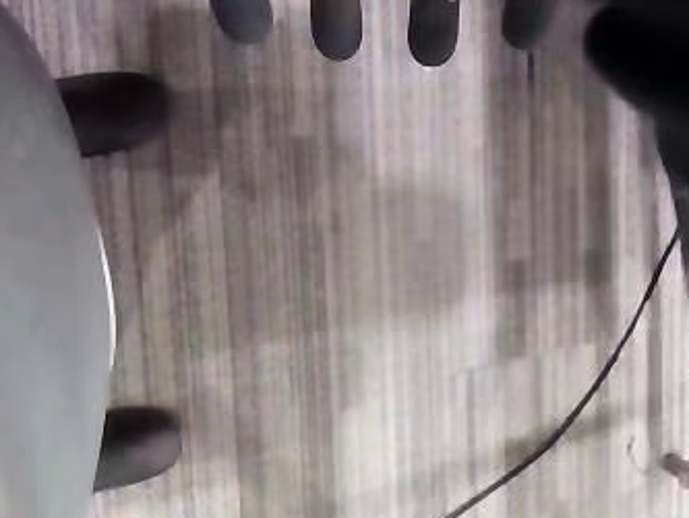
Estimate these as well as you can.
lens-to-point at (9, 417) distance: 153 mm.
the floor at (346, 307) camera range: 643 mm.
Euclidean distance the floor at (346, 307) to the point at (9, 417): 497 mm.
